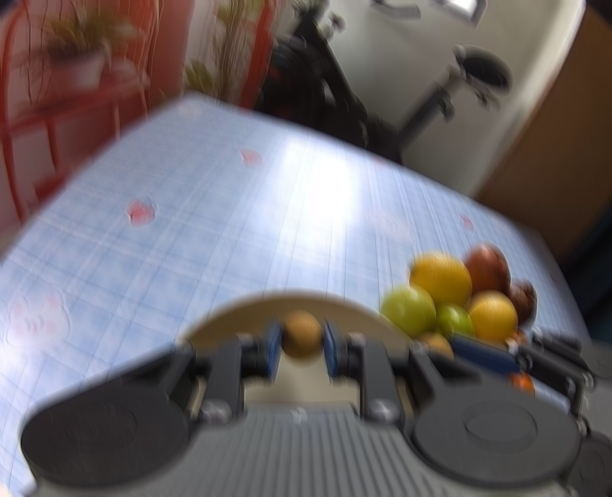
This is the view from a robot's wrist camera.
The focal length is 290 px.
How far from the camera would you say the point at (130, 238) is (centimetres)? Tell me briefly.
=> The point at (130, 238) is at a depth of 21.1 centimetres.
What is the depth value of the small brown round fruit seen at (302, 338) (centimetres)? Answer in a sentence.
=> The distance between the lens and the small brown round fruit seen at (302, 338) is 13.6 centimetres.
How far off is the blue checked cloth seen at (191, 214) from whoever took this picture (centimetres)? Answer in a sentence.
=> The depth at the blue checked cloth seen at (191, 214) is 24.9 centimetres.
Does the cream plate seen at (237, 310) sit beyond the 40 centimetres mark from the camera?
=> Nope
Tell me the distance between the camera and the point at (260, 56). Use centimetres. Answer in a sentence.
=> The distance from the camera to the point at (260, 56) is 83.7 centimetres.
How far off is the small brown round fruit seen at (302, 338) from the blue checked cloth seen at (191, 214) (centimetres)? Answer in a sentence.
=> The vector from the blue checked cloth seen at (191, 214) to the small brown round fruit seen at (302, 338) has a length of 17.1 centimetres.
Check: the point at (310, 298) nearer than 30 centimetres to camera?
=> Yep
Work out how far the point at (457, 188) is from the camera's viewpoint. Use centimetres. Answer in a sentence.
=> From the viewpoint of this photo, the point at (457, 188) is 106.1 centimetres away.
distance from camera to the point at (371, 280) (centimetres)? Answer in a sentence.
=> The point at (371, 280) appears at a camera distance of 26.3 centimetres.
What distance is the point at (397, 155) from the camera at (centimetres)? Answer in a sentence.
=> The camera is separated from the point at (397, 155) by 100.1 centimetres.
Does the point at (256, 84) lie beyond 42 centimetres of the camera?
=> Yep
